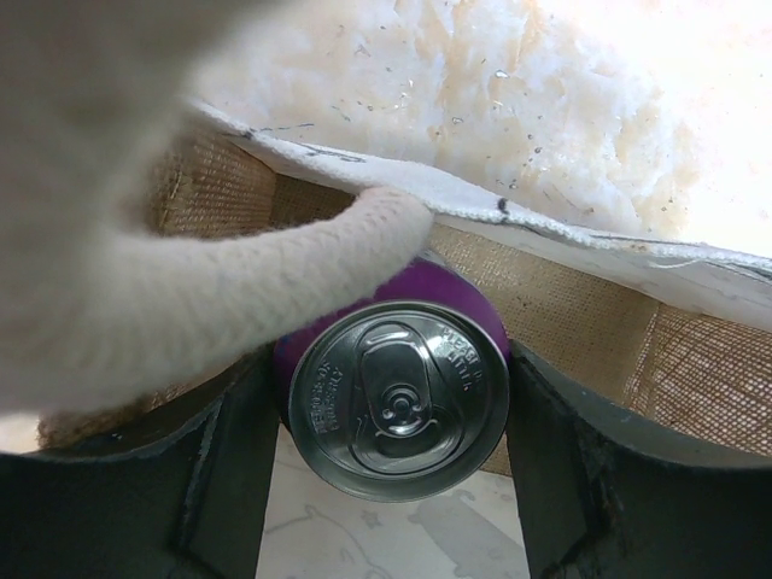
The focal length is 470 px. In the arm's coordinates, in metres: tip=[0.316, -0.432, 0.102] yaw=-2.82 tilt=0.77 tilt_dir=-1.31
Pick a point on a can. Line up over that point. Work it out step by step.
Can: pixel (392, 382)
Going straight down, the gripper lands at: (395, 350)
Offset right in the picture ≈ -0.003 m
Offset up in the picture ≈ 0.001 m
Picture right, in the arm's axes = (cos(yaw), sin(yaw)) = (cos(-2.82), sin(-2.82)) = (-0.949, -0.316)
Picture up, in the arm's axes = (-sin(yaw), cos(yaw)) = (0.316, -0.949)
Move = offset right * picture right + offset up * picture up = -0.003 * (-0.949, -0.316) + 0.001 * (0.316, -0.949) = (0.003, 0.000) m
New position = tip + move = (0.316, -0.432) + (0.003, 0.000) = (0.319, -0.432) m
Distance to move = sqrt(0.003^2 + 0.000^2) = 0.003 m
Lined up to begin with (within 0.02 m)? 0.003 < 0.02, so yes
